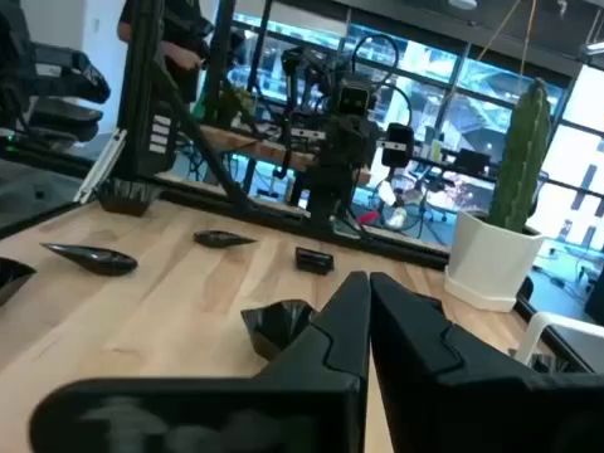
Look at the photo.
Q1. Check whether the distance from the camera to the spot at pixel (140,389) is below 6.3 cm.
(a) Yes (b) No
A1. (a) Yes

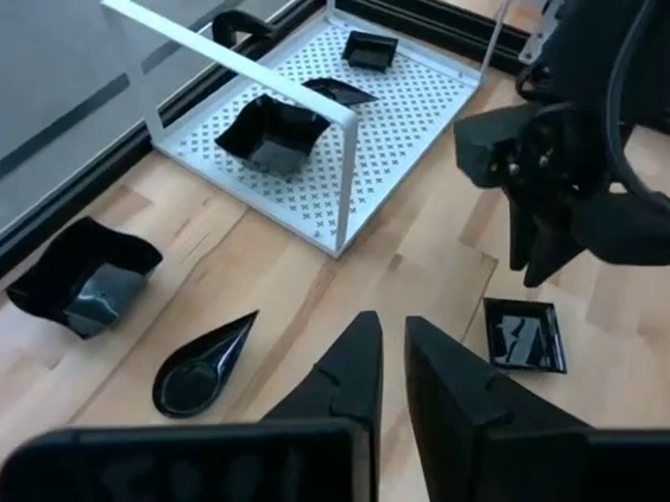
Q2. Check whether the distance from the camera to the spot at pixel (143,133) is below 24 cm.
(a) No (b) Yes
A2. (a) No

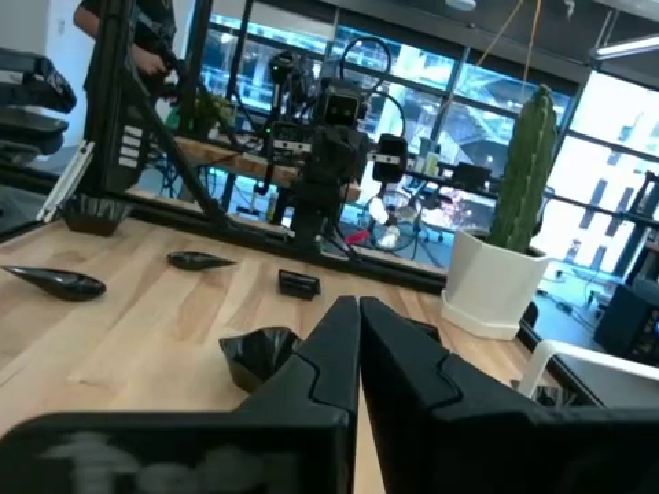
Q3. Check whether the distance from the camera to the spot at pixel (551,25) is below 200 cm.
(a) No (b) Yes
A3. (a) No

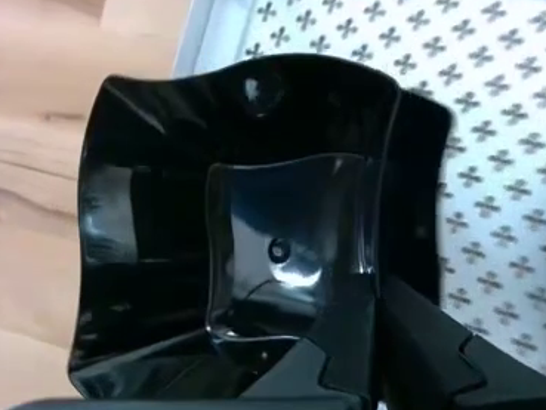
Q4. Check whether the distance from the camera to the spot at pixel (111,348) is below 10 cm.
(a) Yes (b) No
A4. (b) No

